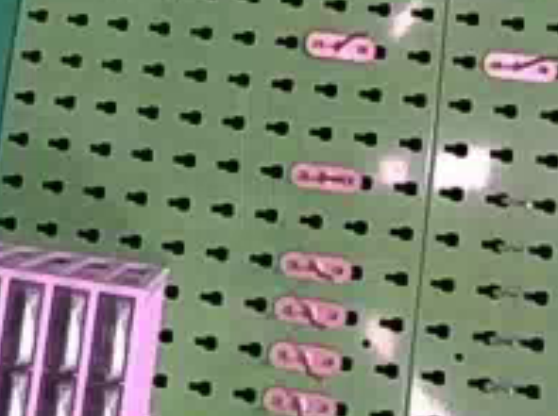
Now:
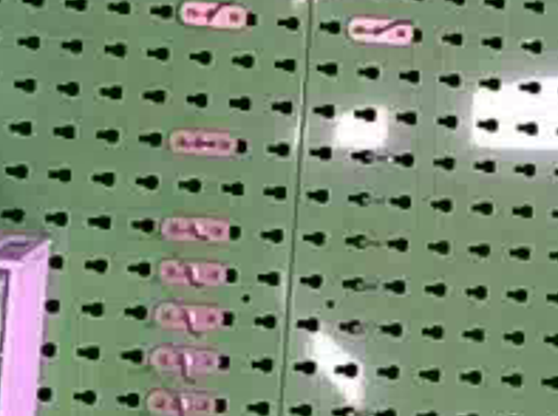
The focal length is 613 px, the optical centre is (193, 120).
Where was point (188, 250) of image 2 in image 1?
[307, 288]
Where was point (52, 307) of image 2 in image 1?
[165, 337]
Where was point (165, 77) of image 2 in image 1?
[289, 109]
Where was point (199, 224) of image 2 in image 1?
[319, 262]
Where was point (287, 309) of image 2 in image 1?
[410, 359]
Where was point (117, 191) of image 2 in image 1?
[236, 222]
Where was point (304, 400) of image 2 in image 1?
out of view
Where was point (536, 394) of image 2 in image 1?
out of view
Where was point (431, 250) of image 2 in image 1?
out of view
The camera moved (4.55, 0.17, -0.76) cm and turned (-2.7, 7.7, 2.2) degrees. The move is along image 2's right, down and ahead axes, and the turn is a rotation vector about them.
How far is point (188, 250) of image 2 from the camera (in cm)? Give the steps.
In image 1: (307, 288)
Lens distortion: small
Corrected for the turn = (307, 288) rotated by (2.7, -7.7, -2.2) degrees = (228, 252)
Parallax in x = 228 - 188 = 40 px
Pixels from centre = 228 - 193 = 35 px
Depth = (focal length * move right - pixels from centre * move ahead) / parallax = (613 * 4.55 - 35 * (-0.76)) / 40 = (2789.15 - (-26.6)) / 40 = 2815.75 / 40 = 70.4 cm
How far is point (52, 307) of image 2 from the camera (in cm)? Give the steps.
In image 1: (165, 337)
Lens distortion: small
Corrected for the turn = (165, 337) rotated by (2.7, -7.7, -2.2) degrees = (90, 310)
Parallax in x = 90 - 52 = 38 px
Pixels from centre = 90 - 193 = -103 px
Depth = (focal length * move right - pixels from centre * move ahead) / parallax = (613 * 4.55 - (-103) * (-0.76)) / 38 = (2789.15 - 78.28) / 38 = 2710.87 / 38 = 71.3 cm
